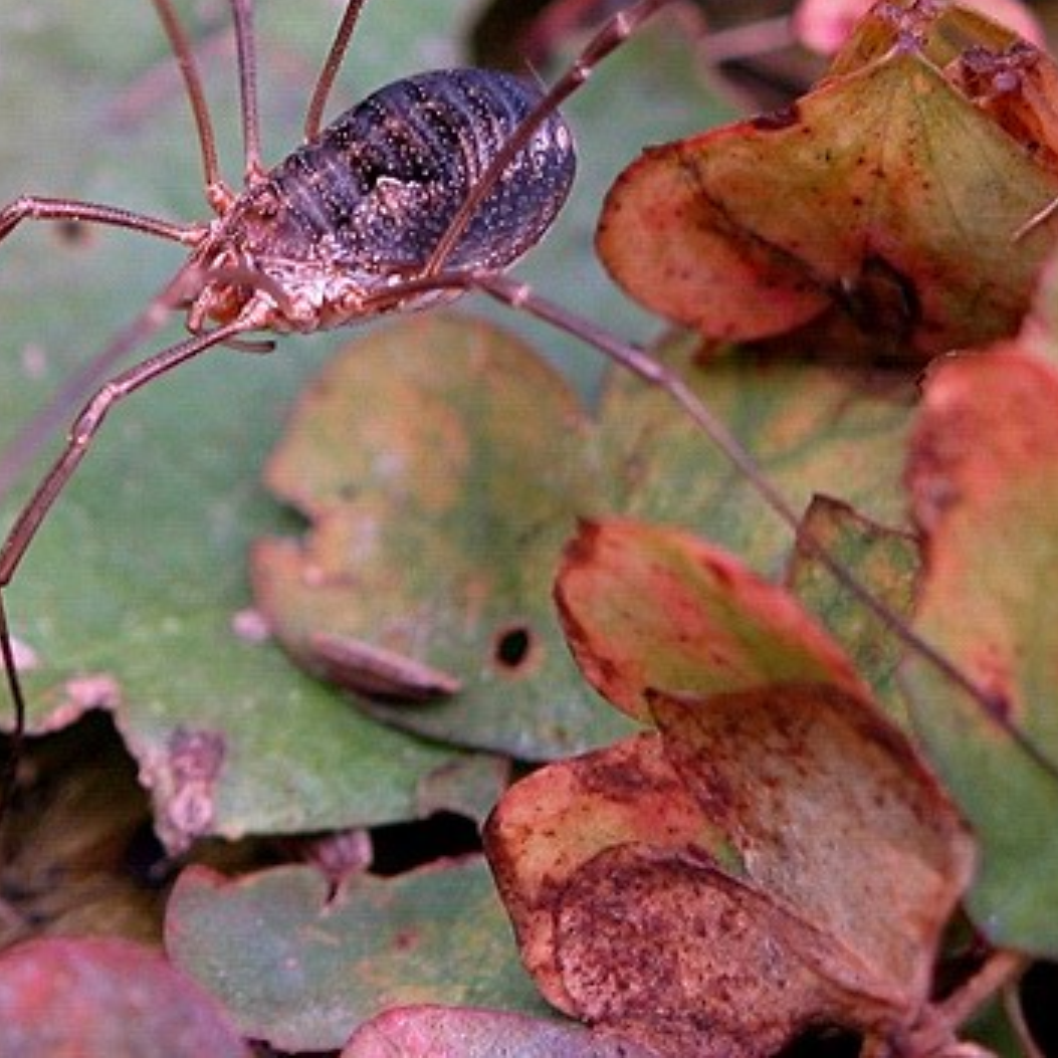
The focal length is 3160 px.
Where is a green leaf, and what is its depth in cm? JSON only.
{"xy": [501, 510], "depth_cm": 5.4}
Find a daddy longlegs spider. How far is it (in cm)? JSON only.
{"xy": [342, 182], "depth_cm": 5.9}
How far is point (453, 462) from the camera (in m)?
0.055
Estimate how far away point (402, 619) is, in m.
0.054
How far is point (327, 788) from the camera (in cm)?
5.3
